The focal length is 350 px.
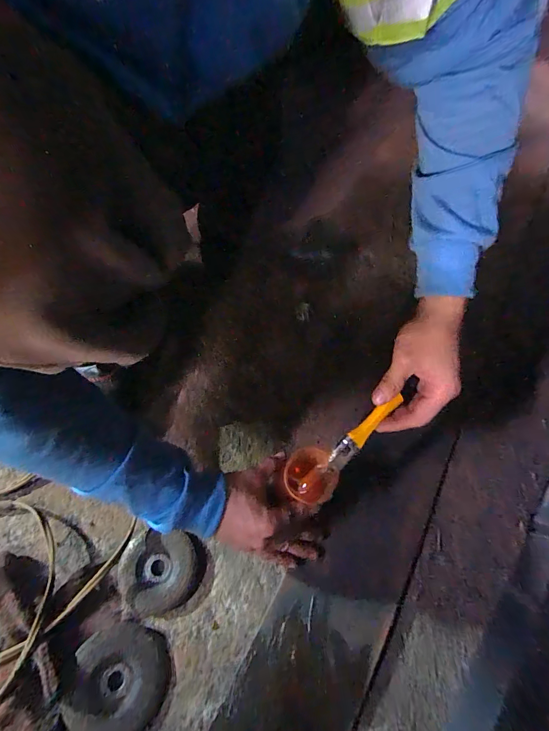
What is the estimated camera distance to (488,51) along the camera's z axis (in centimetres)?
25.9

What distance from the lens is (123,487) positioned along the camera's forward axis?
1.041ft

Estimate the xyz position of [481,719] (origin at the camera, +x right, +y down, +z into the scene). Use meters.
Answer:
(0.209, 0.358, 0.355)

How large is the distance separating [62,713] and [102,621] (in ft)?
0.240

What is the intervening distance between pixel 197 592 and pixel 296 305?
1.321ft

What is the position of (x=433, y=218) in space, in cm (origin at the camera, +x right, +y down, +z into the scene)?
(14.8, -13.7, 32.7)

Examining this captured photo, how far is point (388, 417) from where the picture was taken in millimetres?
365

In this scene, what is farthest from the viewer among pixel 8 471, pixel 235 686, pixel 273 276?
pixel 273 276

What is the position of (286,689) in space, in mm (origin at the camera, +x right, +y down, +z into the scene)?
(13, 331, 358)

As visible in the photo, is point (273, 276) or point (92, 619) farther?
point (273, 276)

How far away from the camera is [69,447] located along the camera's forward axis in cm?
29.9

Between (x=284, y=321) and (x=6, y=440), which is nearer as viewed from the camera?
(x=6, y=440)

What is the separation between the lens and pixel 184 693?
1.180ft

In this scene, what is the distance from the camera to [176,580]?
39.6 centimetres

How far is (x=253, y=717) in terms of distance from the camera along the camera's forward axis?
0.351 metres

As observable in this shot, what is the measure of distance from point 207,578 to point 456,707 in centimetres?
28.7

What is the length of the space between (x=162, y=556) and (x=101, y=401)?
0.637ft

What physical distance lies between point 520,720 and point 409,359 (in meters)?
0.378

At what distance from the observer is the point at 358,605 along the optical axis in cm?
39.4

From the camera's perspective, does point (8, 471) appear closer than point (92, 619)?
No

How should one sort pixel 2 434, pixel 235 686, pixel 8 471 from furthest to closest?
pixel 8 471
pixel 235 686
pixel 2 434

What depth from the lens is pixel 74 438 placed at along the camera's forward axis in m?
0.308

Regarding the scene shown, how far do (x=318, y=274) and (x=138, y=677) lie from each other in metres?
0.547
